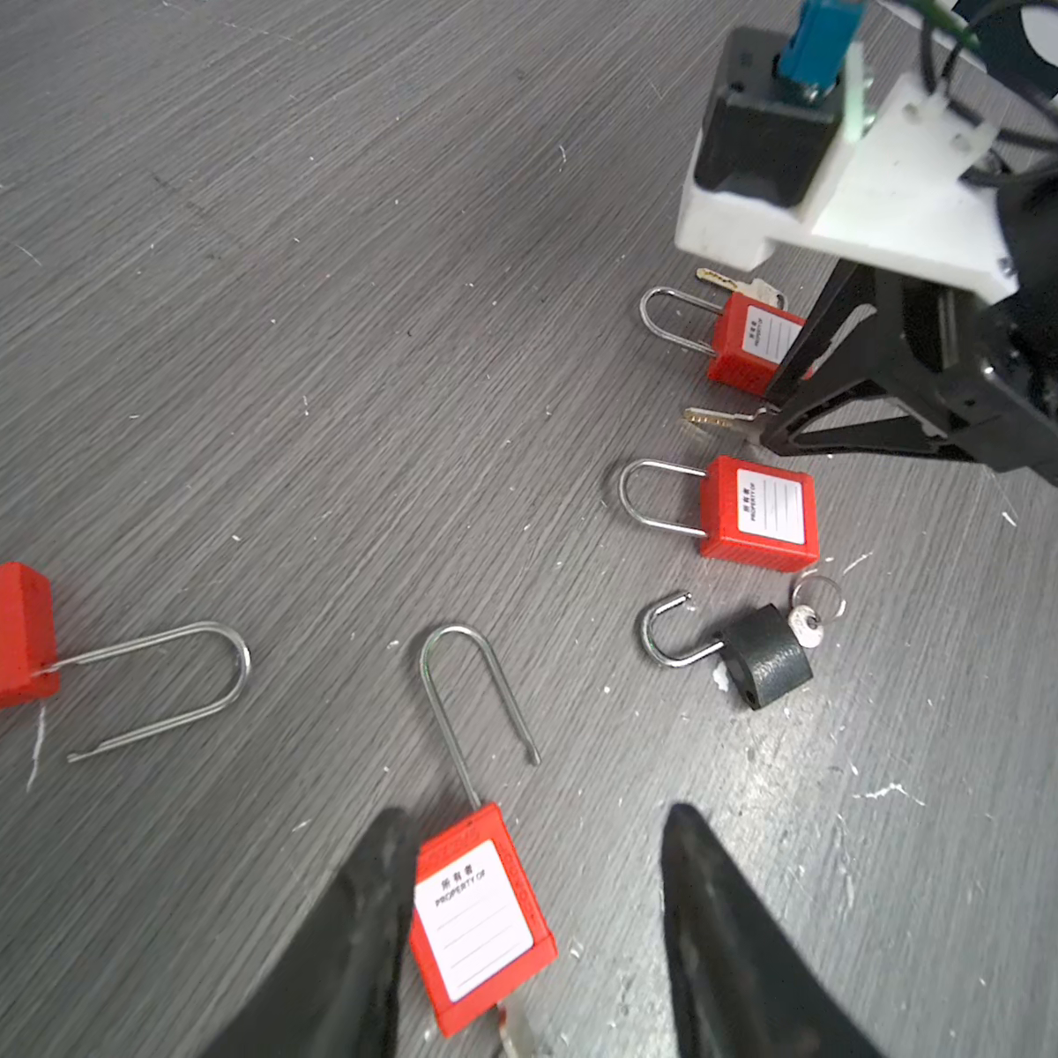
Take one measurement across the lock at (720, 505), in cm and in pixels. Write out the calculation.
Real span ≈ 4.1 cm
Endpoints: (711, 556), (730, 457)
Apparent span = √((730 − 711)² + (556 − 457)²) = 101 px
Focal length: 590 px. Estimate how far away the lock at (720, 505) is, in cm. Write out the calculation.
Distance = focal length × real span ÷ apparent span = 590 × 4.1 ÷ 101 = 24.0 cm
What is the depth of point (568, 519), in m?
0.255
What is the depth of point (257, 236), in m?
0.276
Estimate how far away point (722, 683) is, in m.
0.242
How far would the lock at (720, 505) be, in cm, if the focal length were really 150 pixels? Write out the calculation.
Distance = focal length × real span ÷ apparent span = 150 × 4.1 ÷ 101 = 6.1 cm
